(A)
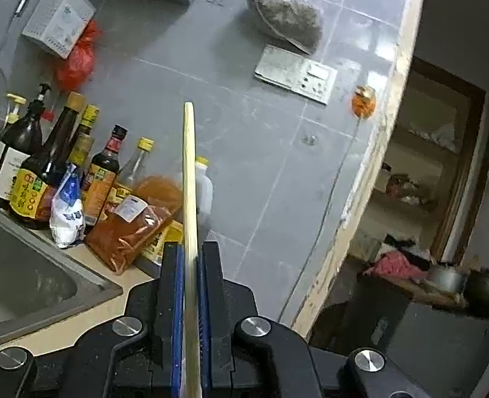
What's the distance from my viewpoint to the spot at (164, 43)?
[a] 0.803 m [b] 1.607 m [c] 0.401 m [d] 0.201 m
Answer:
a
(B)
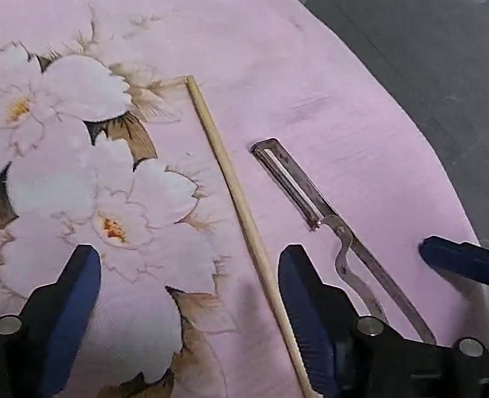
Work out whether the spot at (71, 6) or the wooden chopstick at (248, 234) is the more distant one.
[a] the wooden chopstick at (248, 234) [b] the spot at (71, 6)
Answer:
b
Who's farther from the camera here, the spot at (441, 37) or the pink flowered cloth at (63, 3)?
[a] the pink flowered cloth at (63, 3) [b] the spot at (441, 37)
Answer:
b
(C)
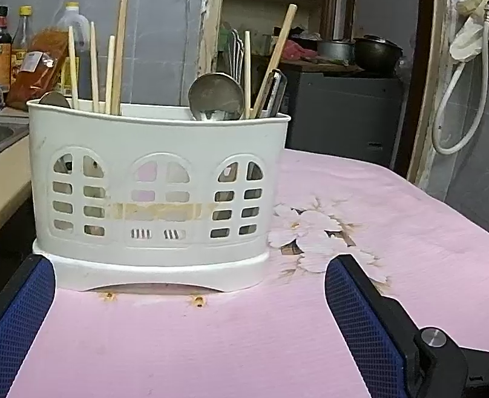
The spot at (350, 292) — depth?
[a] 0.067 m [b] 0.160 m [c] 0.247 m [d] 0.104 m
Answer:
d
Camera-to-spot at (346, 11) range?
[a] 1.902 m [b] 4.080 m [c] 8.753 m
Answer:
a
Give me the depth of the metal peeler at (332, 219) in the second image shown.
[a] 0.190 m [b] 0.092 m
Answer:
a
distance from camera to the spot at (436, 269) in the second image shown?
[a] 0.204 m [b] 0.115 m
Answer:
a
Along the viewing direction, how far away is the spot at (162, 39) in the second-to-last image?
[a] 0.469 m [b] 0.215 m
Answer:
b
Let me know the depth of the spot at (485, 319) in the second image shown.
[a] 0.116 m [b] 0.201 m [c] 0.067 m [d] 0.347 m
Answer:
b
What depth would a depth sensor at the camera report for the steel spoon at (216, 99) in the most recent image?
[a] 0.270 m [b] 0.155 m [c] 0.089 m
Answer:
a
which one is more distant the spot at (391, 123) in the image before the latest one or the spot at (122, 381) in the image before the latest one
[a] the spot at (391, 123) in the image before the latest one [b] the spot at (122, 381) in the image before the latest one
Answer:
a
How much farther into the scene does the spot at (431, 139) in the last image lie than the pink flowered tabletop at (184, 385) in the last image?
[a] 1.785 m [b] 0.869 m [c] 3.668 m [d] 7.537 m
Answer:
b
